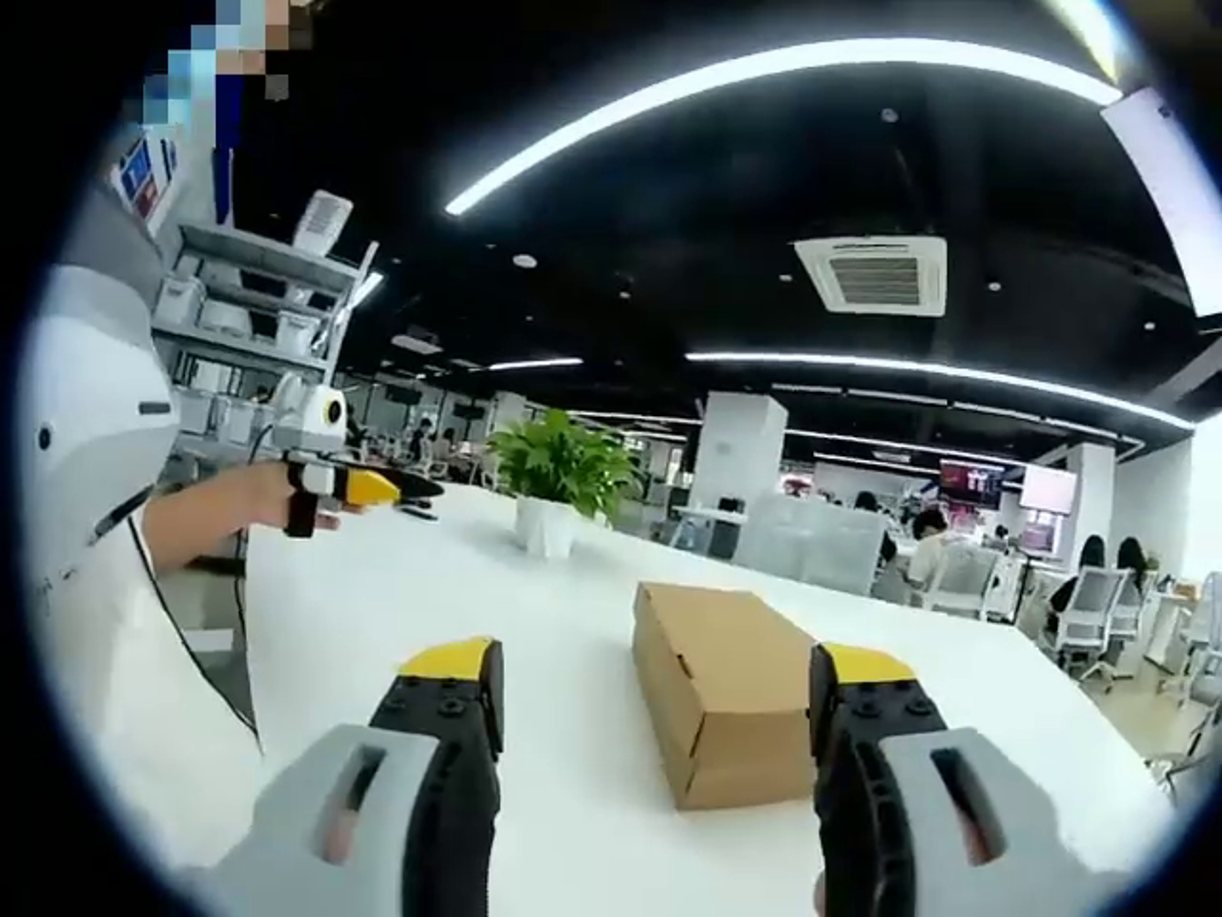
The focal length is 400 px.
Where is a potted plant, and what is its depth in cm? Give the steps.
Location: (566, 469)
Opposite edges: (518, 496), (630, 461)
Size in the image = sqrt((630 - 518)**2 + (496 - 461)**2) = 117 px
Real size ~ 26.4 cm
Distance from the camera = focal length * real size / size in the image = 400 * 26.4 / 117 = 90.3 cm
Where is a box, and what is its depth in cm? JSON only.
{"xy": [722, 663], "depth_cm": 27.2}
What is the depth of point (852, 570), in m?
1.036
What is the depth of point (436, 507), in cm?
110.5
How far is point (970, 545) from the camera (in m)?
1.827
